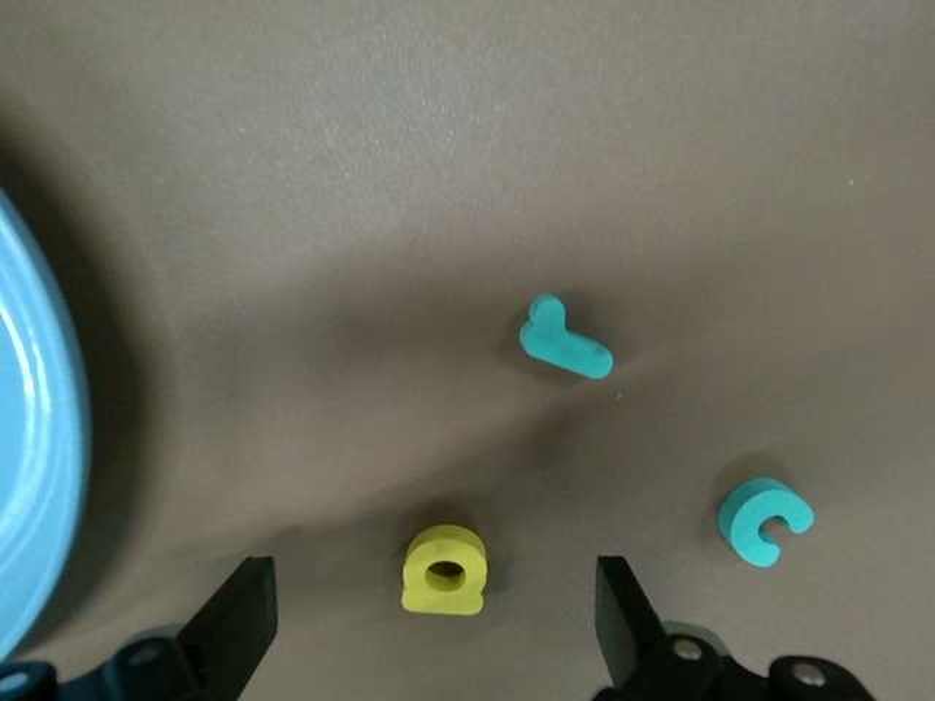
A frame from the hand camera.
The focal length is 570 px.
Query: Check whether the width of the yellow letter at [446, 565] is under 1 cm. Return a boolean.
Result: False
